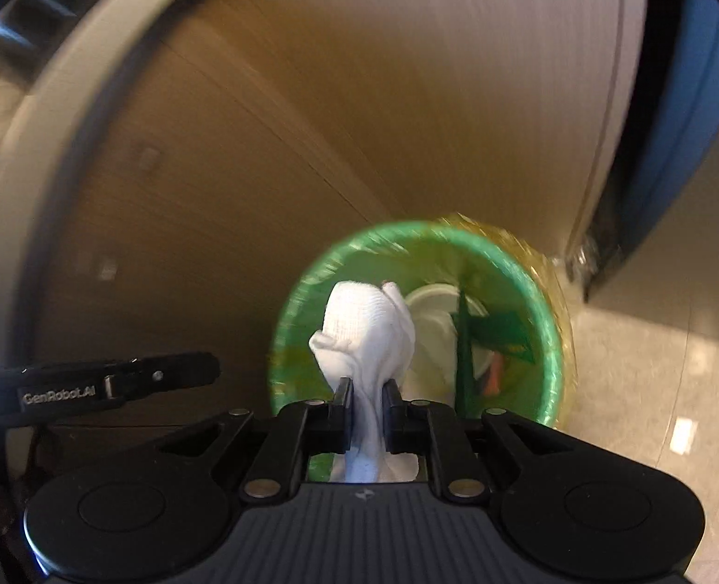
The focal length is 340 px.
Q: Compared to the spot at column 238, row 218, how much farther from the lens is the pale tiled floor located at column 638, row 362?
A: approximately 28.5 cm
Q: Please compute the straight-line distance between the spot at column 557, row 446 and the pale tiled floor located at column 638, row 362.
A: approximately 93.6 cm
Q: Tell which is farther away: the spot at column 68, row 247 or the spot at column 222, row 332.
A: the spot at column 222, row 332
Q: From the camera's point of view, is the spot at column 575, row 200 or the spot at column 557, row 446 farther away?
A: the spot at column 575, row 200
Q: Estimate the camera's range to the spot at column 401, row 23.
A: approximately 26.1 cm
Q: Depth to the spot at column 315, row 106, please.
A: approximately 42.2 cm
Q: how far away is the spot at column 575, row 200 from the spot at column 315, row 106
A: approximately 44.3 cm
